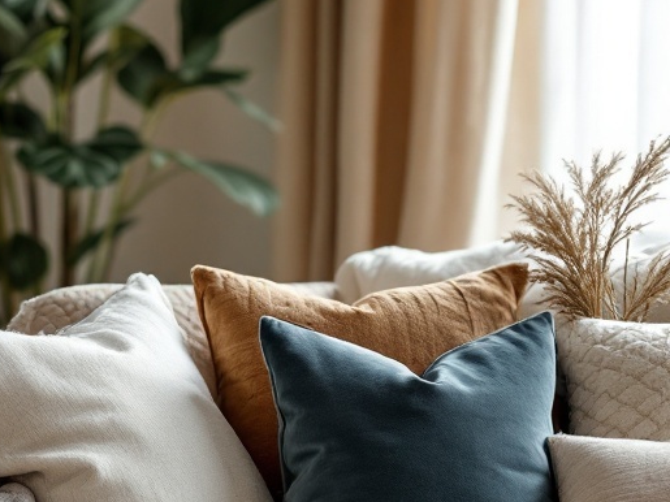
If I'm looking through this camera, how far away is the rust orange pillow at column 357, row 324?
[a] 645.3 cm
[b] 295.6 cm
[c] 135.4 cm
[b] 295.6 cm
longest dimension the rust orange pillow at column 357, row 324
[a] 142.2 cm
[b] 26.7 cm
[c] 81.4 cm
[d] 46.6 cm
[d] 46.6 cm
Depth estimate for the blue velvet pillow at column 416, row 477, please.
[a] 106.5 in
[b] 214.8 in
[a] 106.5 in
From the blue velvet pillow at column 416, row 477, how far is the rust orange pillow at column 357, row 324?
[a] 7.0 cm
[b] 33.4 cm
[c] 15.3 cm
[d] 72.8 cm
[b] 33.4 cm
